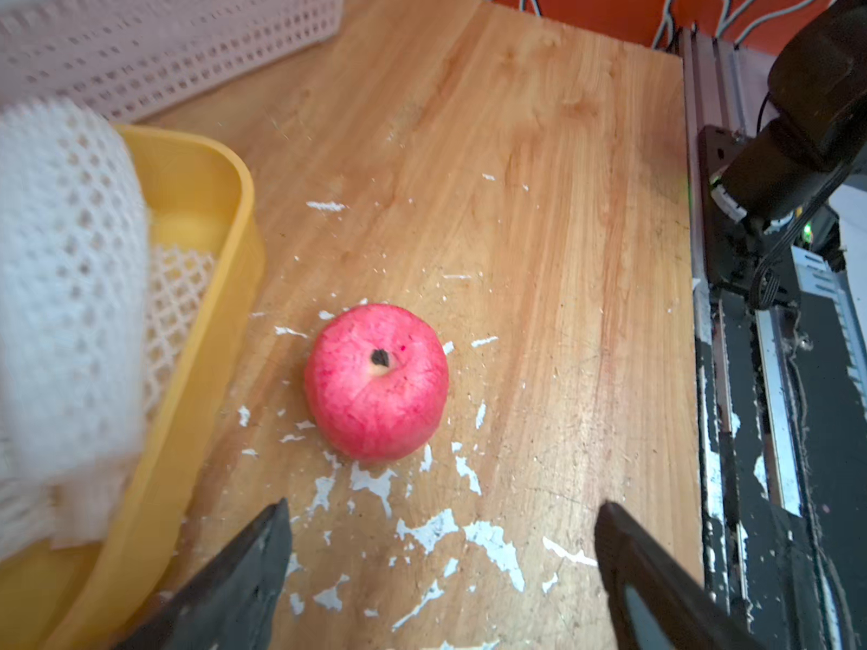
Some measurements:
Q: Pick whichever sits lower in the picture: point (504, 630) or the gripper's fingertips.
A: point (504, 630)
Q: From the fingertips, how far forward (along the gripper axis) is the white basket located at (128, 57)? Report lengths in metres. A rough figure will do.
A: 0.25
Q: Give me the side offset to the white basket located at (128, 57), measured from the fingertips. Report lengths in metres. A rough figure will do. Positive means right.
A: -0.23
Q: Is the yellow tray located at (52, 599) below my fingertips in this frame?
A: yes
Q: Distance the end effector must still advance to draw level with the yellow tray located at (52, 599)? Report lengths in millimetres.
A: 28
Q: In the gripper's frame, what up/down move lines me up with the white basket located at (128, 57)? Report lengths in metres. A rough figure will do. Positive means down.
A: -0.12
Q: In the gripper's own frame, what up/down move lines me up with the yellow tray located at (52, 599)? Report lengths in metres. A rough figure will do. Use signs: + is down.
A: 0.09
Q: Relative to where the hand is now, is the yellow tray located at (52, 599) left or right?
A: left
